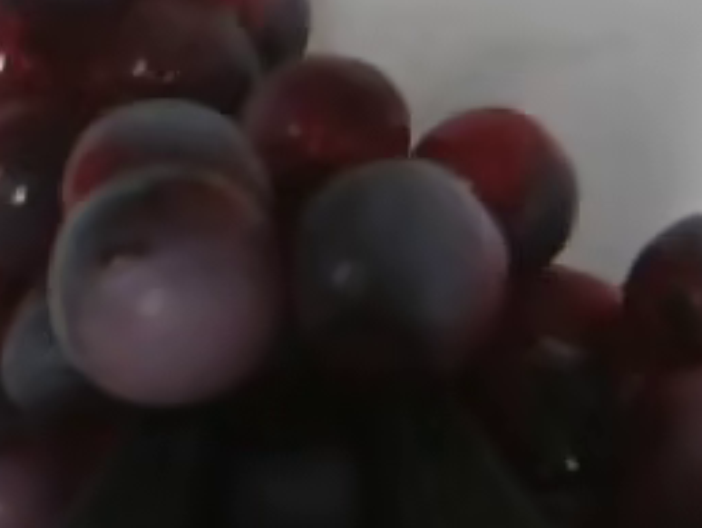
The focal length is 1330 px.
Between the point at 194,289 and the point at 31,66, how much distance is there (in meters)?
0.058

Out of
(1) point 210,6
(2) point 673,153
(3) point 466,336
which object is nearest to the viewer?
(3) point 466,336

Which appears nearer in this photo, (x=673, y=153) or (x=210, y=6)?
(x=210, y=6)

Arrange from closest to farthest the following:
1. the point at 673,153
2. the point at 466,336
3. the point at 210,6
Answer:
the point at 466,336 < the point at 210,6 < the point at 673,153

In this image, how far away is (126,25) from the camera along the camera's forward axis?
146 millimetres

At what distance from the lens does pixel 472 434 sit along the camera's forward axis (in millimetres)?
104

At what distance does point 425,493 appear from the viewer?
0.094m

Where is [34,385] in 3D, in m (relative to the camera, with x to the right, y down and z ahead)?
(-0.030, 0.011, 0.125)

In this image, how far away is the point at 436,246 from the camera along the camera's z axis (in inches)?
4.17

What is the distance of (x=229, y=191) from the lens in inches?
4.15

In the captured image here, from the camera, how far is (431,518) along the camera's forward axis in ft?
0.299

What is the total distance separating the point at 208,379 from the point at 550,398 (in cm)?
3.9

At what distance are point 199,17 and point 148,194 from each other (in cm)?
5.1

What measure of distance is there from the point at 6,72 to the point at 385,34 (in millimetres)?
90

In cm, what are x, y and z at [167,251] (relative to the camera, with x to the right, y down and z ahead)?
(-1.4, -0.1, 9.9)

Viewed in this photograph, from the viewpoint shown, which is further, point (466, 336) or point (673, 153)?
point (673, 153)

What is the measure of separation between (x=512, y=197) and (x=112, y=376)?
2.10 inches

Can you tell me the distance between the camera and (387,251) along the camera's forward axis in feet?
0.343

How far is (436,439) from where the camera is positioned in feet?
0.335

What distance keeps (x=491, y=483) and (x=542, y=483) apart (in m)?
0.030

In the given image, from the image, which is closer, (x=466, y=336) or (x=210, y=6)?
(x=466, y=336)

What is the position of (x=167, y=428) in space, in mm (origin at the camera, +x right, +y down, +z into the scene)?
(-14, 13, 104)

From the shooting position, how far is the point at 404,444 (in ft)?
0.331
